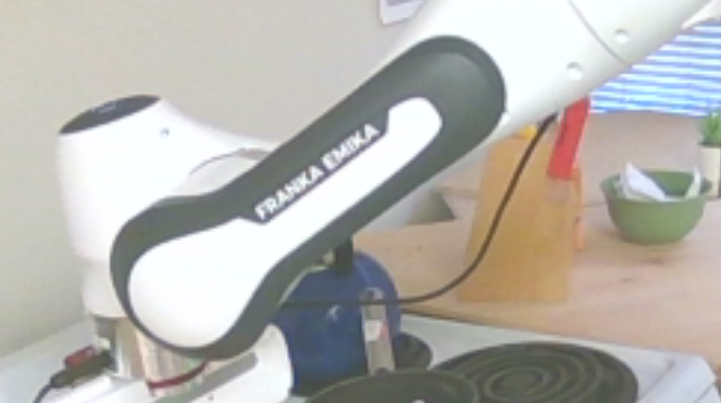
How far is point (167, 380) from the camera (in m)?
0.815
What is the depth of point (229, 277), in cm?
65.4
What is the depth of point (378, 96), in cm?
61.5
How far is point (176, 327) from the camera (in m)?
0.669
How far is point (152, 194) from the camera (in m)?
0.749
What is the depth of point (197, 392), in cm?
85.0
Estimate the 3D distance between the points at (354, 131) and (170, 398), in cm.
29.5
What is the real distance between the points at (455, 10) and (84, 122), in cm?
26.0
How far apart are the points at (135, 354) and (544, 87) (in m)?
0.333
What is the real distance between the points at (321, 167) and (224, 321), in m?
0.106
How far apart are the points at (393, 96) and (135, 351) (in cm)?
28.0
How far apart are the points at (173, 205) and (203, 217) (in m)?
0.022
